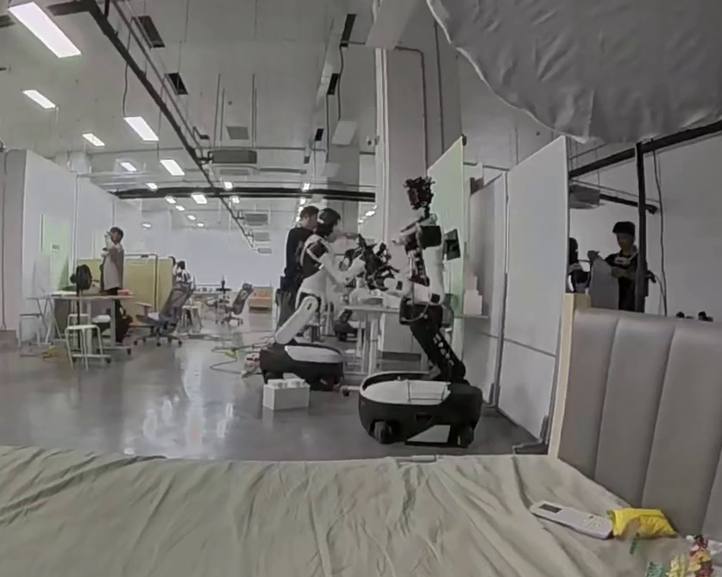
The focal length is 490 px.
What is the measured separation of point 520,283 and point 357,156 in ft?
15.871

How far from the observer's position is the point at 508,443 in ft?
9.169

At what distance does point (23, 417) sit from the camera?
2697 mm

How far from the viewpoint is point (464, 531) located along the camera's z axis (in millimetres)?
697

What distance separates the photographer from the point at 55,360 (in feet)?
15.520

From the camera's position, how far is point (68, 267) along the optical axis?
21.973 ft

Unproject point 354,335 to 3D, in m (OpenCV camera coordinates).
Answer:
(-0.068, 0.480, 5.112)

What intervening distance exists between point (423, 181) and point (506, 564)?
2.538 m

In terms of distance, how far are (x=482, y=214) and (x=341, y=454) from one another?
8.115 ft

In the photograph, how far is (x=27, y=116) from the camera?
249.28 inches

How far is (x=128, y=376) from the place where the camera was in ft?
13.945

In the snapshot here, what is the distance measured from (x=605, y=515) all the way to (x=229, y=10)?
722.3 centimetres

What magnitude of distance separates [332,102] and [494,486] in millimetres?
7304

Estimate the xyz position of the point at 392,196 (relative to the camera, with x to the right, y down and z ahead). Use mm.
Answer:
(414, -1137, 6060)

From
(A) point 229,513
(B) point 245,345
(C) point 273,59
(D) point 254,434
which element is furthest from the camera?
(C) point 273,59

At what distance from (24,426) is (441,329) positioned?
2.715m

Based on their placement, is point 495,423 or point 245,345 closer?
point 495,423

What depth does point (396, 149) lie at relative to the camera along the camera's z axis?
6.153 meters

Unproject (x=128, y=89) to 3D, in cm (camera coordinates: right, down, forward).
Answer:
(-330.7, -319.4, 658.8)

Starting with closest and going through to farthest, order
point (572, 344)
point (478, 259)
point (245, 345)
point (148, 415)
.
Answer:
1. point (572, 344)
2. point (148, 415)
3. point (478, 259)
4. point (245, 345)

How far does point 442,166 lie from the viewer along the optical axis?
174.55 inches

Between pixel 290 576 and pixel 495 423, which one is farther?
pixel 495 423

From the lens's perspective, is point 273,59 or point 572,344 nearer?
point 572,344
